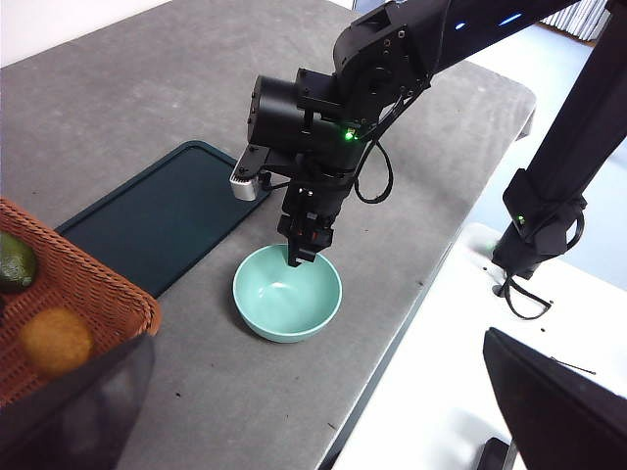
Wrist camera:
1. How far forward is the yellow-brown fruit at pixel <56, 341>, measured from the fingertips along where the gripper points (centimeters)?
about 25.2 centimeters
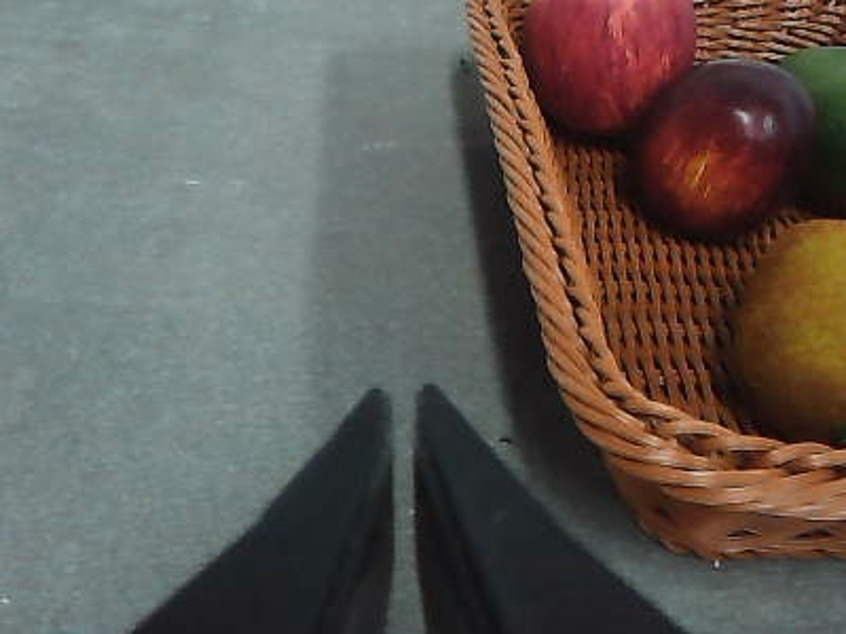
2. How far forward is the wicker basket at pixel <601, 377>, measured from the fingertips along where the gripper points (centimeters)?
about 8.2 centimeters
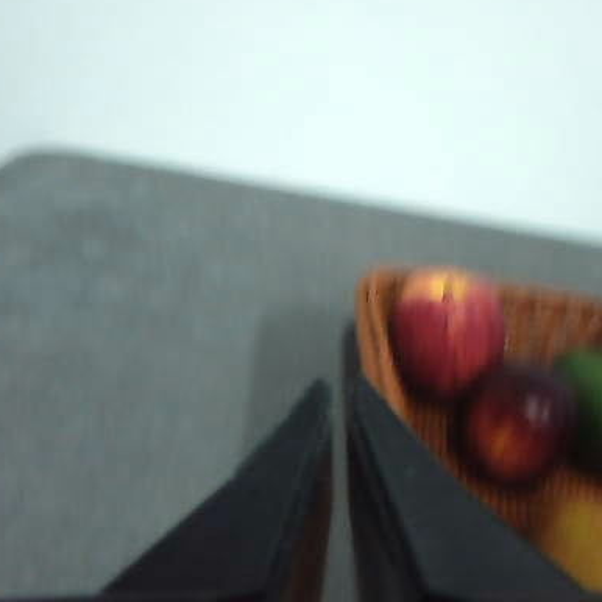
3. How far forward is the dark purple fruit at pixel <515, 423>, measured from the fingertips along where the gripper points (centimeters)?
about 19.9 centimeters
